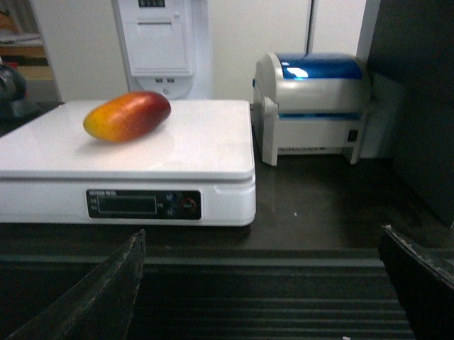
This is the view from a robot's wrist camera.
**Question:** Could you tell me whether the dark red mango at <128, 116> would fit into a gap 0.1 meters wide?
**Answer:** Yes.

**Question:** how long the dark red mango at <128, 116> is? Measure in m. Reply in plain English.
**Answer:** The estimated length of the dark red mango at <128, 116> is 0.114 meters.

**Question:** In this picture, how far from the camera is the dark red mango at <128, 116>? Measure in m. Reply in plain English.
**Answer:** The dark red mango at <128, 116> has a depth from the camera of 0.358 meters.

